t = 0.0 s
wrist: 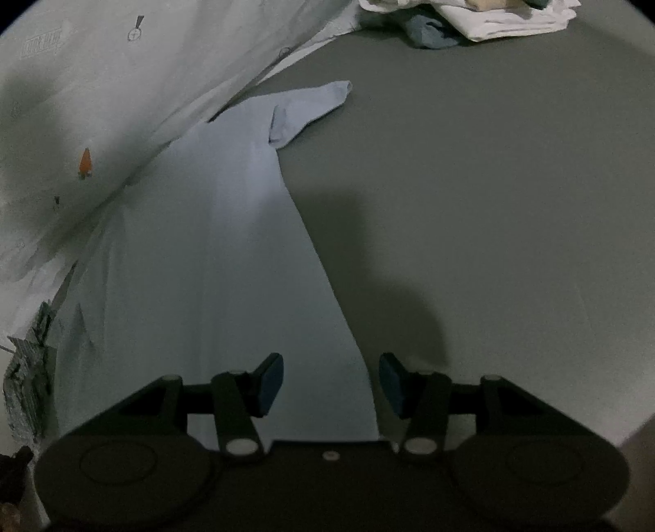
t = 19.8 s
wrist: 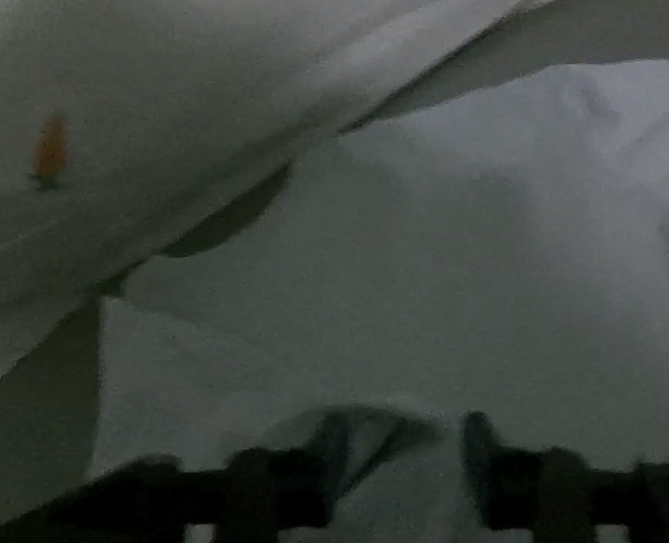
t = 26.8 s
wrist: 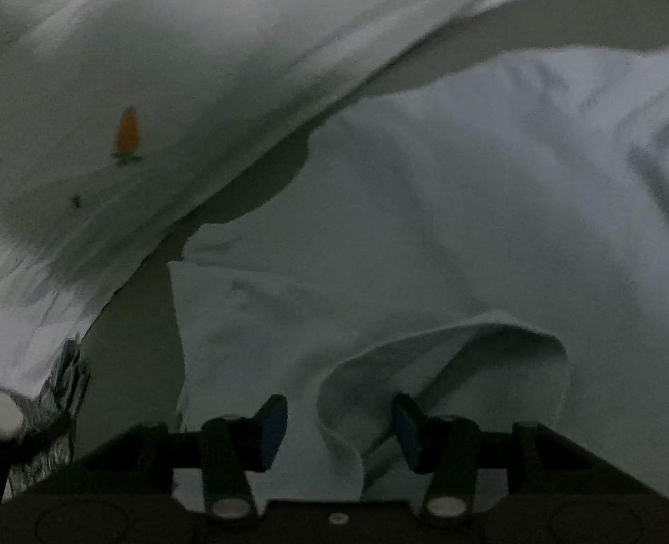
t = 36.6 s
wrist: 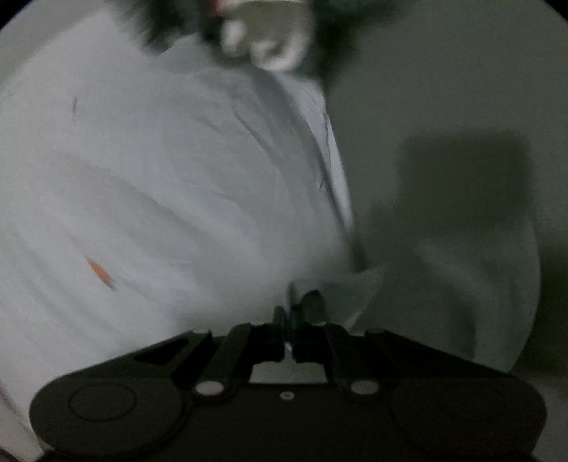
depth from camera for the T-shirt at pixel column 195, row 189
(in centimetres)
38.6
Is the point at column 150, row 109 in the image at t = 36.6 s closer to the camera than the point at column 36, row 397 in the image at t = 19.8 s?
Yes
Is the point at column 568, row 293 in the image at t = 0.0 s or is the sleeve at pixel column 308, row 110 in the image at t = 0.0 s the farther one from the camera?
sleeve at pixel column 308, row 110 in the image at t = 0.0 s
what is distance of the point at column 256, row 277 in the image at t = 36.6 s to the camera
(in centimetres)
40.2
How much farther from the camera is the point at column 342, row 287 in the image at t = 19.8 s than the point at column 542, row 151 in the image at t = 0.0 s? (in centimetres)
12.0
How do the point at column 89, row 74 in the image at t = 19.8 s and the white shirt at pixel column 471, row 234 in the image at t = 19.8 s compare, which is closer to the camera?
white shirt at pixel column 471, row 234 in the image at t = 19.8 s
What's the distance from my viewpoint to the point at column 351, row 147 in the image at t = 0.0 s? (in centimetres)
27.7
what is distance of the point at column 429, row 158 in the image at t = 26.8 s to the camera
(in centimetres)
24.4
